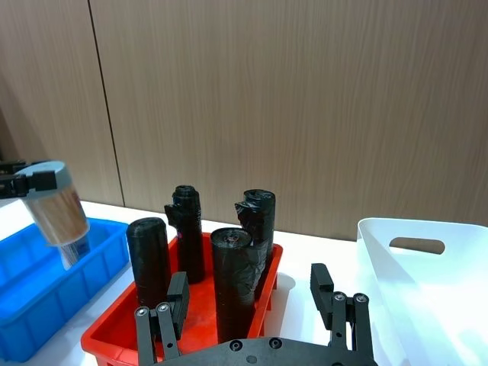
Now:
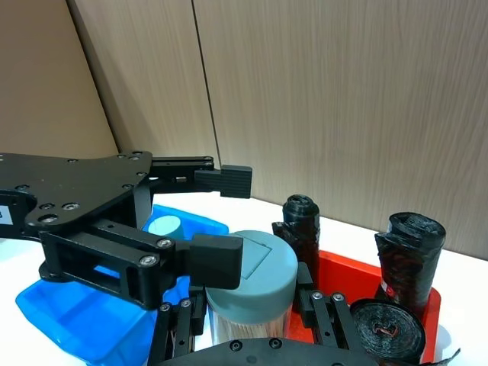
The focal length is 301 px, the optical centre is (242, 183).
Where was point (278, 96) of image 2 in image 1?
[170, 122]
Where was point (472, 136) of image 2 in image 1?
[300, 149]
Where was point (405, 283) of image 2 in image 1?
[255, 233]
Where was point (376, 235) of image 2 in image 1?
[235, 203]
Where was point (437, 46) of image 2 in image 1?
[273, 90]
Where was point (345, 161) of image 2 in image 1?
[224, 171]
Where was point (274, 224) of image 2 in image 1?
[166, 206]
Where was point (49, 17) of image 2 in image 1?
out of view
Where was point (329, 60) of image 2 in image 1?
[207, 96]
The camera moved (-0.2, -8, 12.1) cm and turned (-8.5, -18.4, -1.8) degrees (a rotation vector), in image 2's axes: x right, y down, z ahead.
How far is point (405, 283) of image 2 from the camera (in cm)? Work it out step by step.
Match in image 1: (255, 233)
Lens distortion: small
Corrected for the turn = (255, 233) rotated by (8.5, 18.4, 1.8) degrees = (355, 191)
Shift in y = 191 - 283 = -92 px
Pixels from centre = 191 - 183 = 8 px
Depth = (focal length * move down - pixels from centre * move ahead) / shift = (301 * (-8) - 8 * 12.1) / (-92) = (-2408 - 96.8) / (-92) = -2504.8 / (-92) = 27.2 cm
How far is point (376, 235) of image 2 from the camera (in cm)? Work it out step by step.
Match in image 1: (235, 203)
Lens distortion: small
Corrected for the turn = (235, 203) rotated by (8.5, 18.4, 1.8) degrees = (335, 159)
Shift in y = 159 - 235 = -76 px
Pixels from centre = 159 - 183 = -24 px
Depth = (focal length * move down - pixels from centre * move ahead) / shift = (301 * (-8) - (-24) * 12.1) / (-76) = (-2408 - (-290.4)) / (-76) = -2117.6 / (-76) = 27.9 cm
